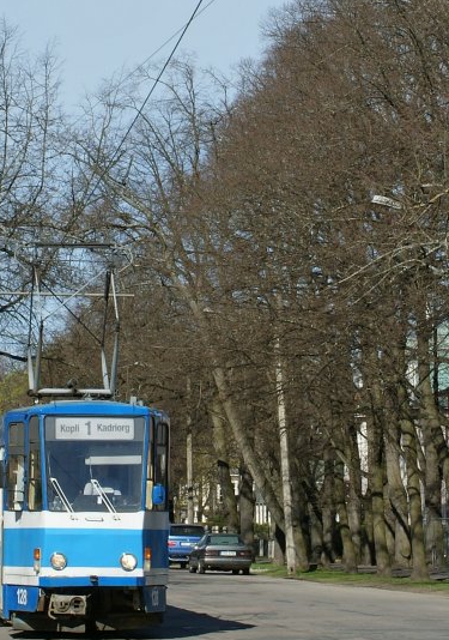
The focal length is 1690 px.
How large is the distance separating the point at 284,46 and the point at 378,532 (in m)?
15.8

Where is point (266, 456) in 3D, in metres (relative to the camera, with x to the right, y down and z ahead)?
(1.47, 4.77, 59.93)

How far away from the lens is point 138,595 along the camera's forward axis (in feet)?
72.6

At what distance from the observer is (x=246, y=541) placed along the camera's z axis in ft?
200

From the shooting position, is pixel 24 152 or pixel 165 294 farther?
pixel 165 294

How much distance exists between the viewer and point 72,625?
2416cm

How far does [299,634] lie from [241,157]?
2247 centimetres

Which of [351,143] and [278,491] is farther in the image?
[278,491]

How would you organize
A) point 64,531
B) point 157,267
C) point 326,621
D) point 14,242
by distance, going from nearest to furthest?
point 64,531
point 326,621
point 14,242
point 157,267

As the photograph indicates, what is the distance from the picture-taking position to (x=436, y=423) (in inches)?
1769

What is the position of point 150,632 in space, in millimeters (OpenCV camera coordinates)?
(-1032, 4319, 23781)

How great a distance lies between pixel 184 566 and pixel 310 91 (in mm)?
26589

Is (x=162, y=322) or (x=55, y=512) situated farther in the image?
(x=162, y=322)

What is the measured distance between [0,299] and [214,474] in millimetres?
40998

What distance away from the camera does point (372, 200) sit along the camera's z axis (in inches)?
1218

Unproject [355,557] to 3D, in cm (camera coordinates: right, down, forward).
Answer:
(437, 795, 5734)

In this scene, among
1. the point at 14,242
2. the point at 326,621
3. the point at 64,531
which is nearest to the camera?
the point at 64,531

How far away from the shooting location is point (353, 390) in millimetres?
47044

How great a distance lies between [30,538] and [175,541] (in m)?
39.2

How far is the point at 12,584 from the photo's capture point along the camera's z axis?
75.1ft

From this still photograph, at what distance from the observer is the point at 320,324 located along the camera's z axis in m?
39.4

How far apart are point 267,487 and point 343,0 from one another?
20601mm

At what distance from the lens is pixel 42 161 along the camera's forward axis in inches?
1540
